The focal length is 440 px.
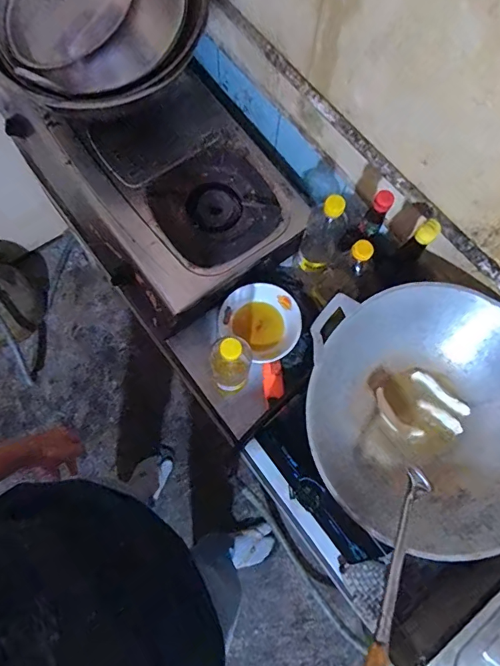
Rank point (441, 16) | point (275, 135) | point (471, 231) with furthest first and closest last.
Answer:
point (275, 135)
point (471, 231)
point (441, 16)

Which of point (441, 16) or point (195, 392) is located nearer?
point (441, 16)

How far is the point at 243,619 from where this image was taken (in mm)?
1287

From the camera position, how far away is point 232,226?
2.784 ft

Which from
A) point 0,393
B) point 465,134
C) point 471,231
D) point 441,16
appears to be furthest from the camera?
point 0,393

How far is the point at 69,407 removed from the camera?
139.0 centimetres

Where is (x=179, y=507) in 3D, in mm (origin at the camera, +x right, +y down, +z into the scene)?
(-216, 537, 1365)

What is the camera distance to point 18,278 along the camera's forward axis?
1.34 meters

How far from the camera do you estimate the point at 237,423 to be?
0.86m

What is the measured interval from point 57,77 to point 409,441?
849mm

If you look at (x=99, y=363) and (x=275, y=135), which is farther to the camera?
(x=99, y=363)

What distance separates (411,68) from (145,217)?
0.49 metres

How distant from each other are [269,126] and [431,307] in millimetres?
551

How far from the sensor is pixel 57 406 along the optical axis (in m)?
1.39

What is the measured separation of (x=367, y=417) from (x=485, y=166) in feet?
1.31

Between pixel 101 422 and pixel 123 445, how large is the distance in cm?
10.5

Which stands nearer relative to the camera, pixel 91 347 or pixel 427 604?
pixel 427 604

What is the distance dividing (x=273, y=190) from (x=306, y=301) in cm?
22.8

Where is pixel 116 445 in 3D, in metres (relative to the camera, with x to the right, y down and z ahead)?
(-0.412, 0.348, 1.370)

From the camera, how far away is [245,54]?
0.92 metres

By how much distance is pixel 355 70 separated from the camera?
69.6cm

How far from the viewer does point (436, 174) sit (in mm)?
678

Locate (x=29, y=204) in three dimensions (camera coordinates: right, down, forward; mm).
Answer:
(-673, -393, 1355)
